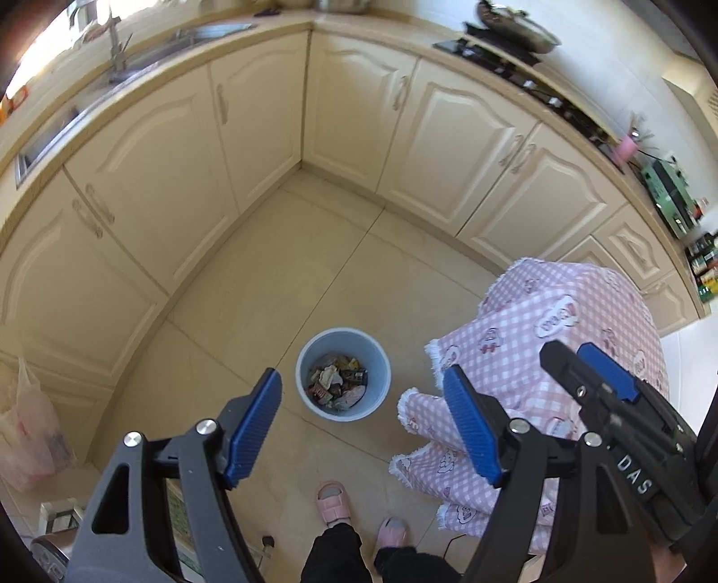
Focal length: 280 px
Query: From the camera's point of view, is the point at column 325, row 176 or the point at column 376, row 399 farther away?
Result: The point at column 325, row 176.
Query: How far away from the viewer does the point at column 218, row 183 sit? Use meters.
Result: 0.772m.
Query: Which one is more distant from the lens: the point at column 516, row 366 or the point at column 364, row 437?
Result: The point at column 364, row 437.
